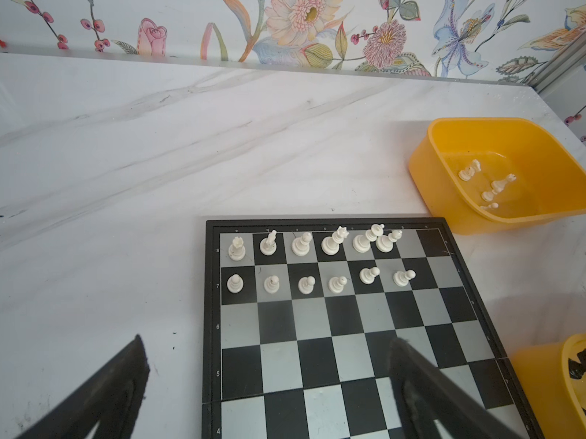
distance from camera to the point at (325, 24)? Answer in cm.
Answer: 46.0cm.
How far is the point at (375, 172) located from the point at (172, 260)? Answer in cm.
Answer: 31.4cm.
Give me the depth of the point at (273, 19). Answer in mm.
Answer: 429mm.
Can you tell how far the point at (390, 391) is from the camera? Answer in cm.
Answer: 24.5cm.
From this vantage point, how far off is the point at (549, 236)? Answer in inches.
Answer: 16.9in.
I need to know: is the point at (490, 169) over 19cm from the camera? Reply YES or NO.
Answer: YES.
